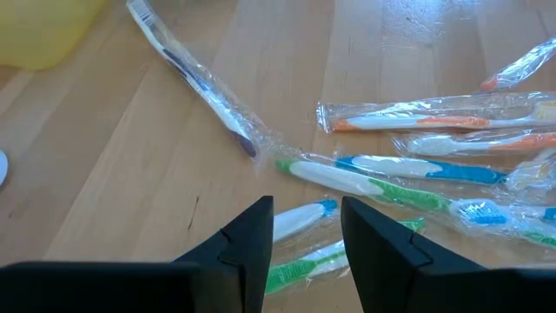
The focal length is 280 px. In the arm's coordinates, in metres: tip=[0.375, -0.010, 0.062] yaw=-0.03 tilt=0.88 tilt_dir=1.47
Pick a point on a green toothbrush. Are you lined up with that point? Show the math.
Green toothbrush: pixel (323, 261)
Where the gripper would land if lowered straight down: (289, 247)
Gap right in the picture ≈ 0.018 m
Gap up in the picture ≈ -0.009 m
Picture right, in the arm's axes = (cos(yaw), sin(yaw)) = (cos(-0.03), sin(-0.03)) = (1.000, -0.030)
Picture up, in the arm's axes = (-sin(yaw), cos(yaw)) = (0.030, 1.000)
Move = gap right · picture right + gap up · picture up = 0.018 · (1.000, -0.030) + (-0.009) · (0.030, 1.000) = (0.018, -0.010) m
New position = tip + move = (0.375, -0.010) + (0.018, -0.010) = (0.393, -0.020) m
Length of the move = √(0.018² + (-0.010)²) = 0.021 m
Lined up (within 0.02 m)? 0.021 ≥ 0.02, so no
